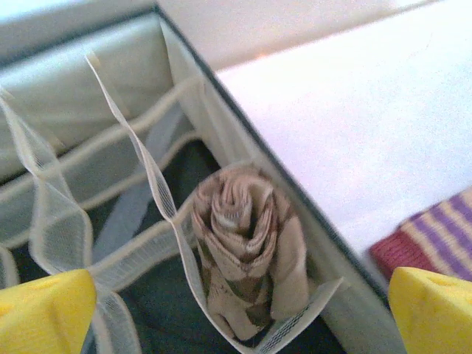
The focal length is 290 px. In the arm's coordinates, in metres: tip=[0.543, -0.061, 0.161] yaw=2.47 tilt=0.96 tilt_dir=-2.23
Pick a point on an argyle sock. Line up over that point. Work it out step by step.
Argyle sock: at (247, 258)
Where the gripper would land: (244, 306)
Offset right in the image ≈ 0.002 m
Offset up in the image ≈ 0.020 m
Image right, in the arm's axes = (cos(yaw), sin(yaw)) = (cos(2.47), sin(2.47)) = (-0.783, 0.622)
Image up, in the arm's axes = (-sin(yaw), cos(yaw)) = (-0.622, -0.783)
Move = offset right × image right + offset up × image up = 0.002 × (-0.783, 0.622) + 0.020 × (-0.622, -0.783) = (-0.014, -0.014) m
Target = tip + move = (0.543, -0.061) + (-0.014, -0.014) = (0.529, -0.075) m
Length of the move = √((-0.014)² + (-0.014)²) = 0.01980 m
Lined up to begin with (within 0.02 m)? 0.01980 < 0.02, so yes
